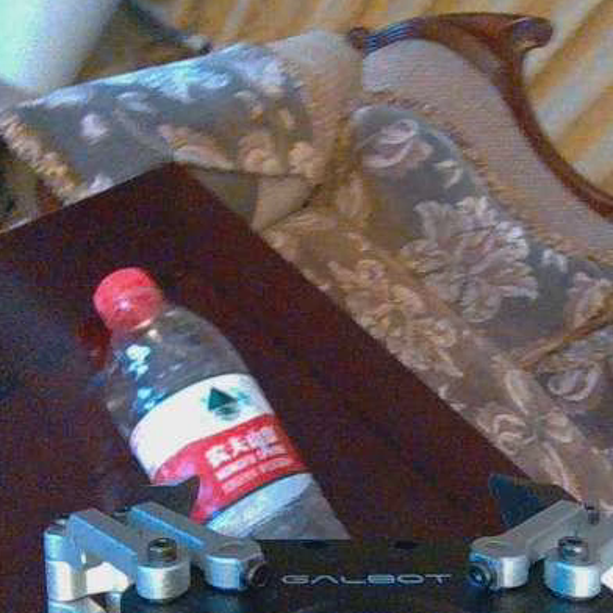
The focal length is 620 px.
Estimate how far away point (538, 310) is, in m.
1.317
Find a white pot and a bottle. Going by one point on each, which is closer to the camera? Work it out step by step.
White pot: at (47, 22), depth ~ 154.3 cm
Bottle: at (193, 415), depth ~ 26.9 cm
Comparison: 26.9 < 154.3
Answer: bottle
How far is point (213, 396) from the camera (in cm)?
27.7
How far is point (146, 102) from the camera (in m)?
0.857
